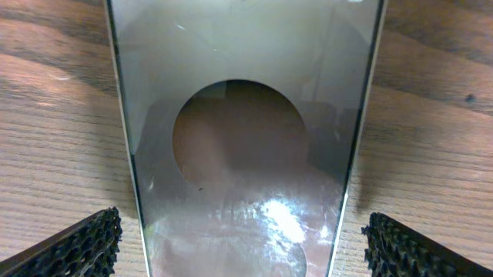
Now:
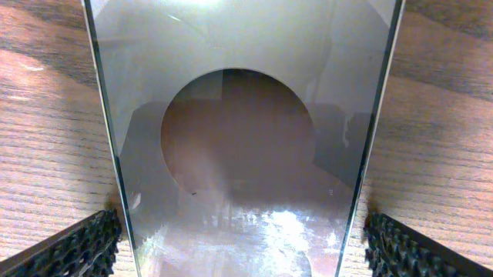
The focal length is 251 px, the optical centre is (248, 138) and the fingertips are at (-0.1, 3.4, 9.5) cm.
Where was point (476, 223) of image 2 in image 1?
[456, 218]
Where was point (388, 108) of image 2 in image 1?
[373, 114]
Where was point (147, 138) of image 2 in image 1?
[160, 139]
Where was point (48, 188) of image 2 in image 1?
[68, 185]
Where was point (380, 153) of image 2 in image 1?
[367, 154]
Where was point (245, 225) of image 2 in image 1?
[245, 218]
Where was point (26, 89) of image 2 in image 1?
[53, 96]
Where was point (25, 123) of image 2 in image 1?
[50, 126]
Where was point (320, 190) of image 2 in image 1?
[312, 185]
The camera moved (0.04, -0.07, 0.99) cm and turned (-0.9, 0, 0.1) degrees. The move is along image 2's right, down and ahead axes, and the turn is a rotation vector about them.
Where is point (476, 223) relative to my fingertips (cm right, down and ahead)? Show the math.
Match in image 1: (456, 218)
Lens distortion: small
Corrected for the turn = (456, 218) rotated by (0.9, 0, -0.1) degrees = (455, 213)
Shift in x = 455 - 476 = -21 px
Pixels from centre = 455 - 248 = 207 px
Depth = (focal length * move right - pixels from centre * move ahead) / shift = (251 * 0.04 - 207 * 0.99) / (-21) = (10.04 - 204.93) / (-21) = -194.89 / (-21) = 9.3 cm
Right of the camera = (x - centre x) * depth / focal length = (476 - 248) * 9.3 / 251 = 8.4 cm
Down from the camera = (y - centre y) * depth / focal length = (223 - 138) * 9.3 / 251 = 3.1 cm
From the fingertips = (right, down, depth) - fingertips = (8.4, 3.1, 9.3) - (-0.1, 3.4, 9.5) = (8.5, -0.3, -0.2) cm
If I closed now, would that point be between the fingertips? no
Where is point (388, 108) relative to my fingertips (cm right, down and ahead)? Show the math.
Match in image 1: (373, 114)
Lens distortion: small
Corrected for the turn = (373, 114) rotated by (0.9, 0, -0.1) degrees = (373, 110)
Shift in x = 373 - 388 = -15 px
Pixels from centre = 373 - 248 = 125 px
Depth = (focal length * move right - pixels from centre * move ahead) / shift = (251 * 0.04 - 125 * 0.99) / (-15) = (10.04 - 123.75) / (-15) = -113.71 / (-15) = 7.6 cm
Right of the camera = (x - centre x) * depth / focal length = (388 - 248) * 7.6 / 251 = 4.2 cm
Down from the camera = (y - centre y) * depth / focal length = (108 - 138) * 7.6 / 251 = -0.9 cm
From the fingertips = (right, down, depth) - fingertips = (4.2, -0.9, 7.6) - (-0.1, 3.4, 9.5) = (4.3, -4.3, -1.9) cm
If I closed now, would that point be between the fingertips? no
